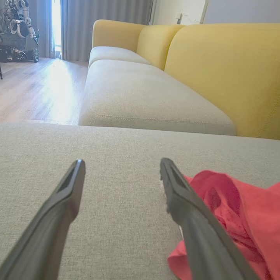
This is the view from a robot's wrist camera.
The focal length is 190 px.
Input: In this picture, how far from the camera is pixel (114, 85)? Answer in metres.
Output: It's about 0.826 m away.
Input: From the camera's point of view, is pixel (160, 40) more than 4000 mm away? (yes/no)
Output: No.
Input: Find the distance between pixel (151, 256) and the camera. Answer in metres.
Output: 0.187 m.
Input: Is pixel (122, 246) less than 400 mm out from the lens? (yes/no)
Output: Yes.
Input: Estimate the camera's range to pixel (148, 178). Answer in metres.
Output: Looks like 0.283 m.
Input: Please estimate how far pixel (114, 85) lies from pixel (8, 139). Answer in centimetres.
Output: 56.3 cm or so.
